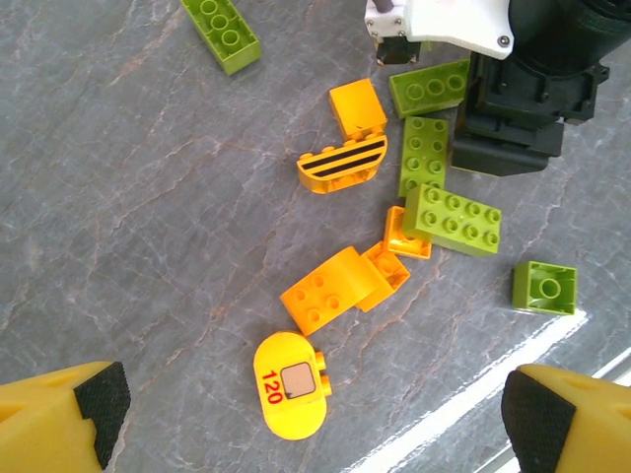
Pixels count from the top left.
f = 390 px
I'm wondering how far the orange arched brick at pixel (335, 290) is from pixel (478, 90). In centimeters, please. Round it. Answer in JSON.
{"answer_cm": 14}
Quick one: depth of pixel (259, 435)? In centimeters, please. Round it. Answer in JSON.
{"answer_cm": 26}
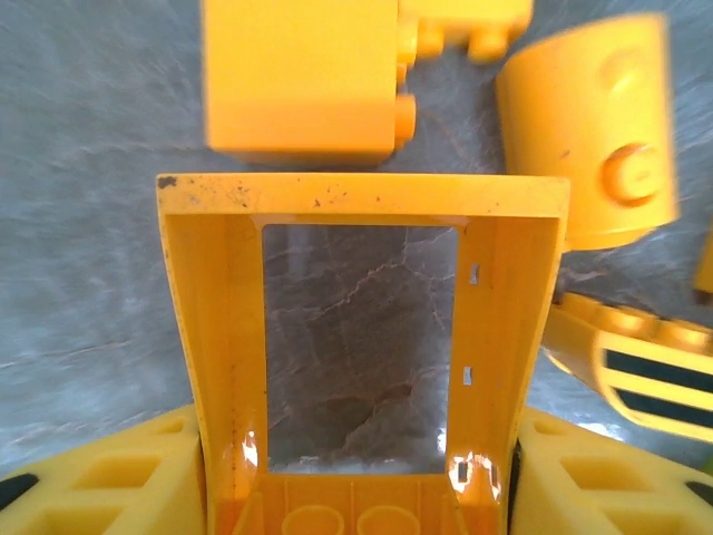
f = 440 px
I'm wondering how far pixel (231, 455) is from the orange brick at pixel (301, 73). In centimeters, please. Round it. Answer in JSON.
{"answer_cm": 7}
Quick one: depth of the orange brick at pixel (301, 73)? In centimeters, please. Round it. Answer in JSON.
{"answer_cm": 9}
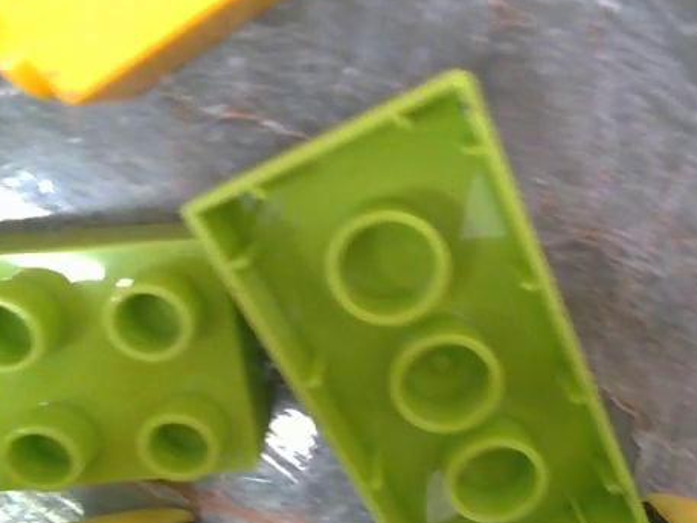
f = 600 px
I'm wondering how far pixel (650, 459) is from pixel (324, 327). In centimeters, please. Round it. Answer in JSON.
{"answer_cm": 6}
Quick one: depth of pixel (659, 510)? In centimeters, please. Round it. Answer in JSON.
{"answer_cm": 8}
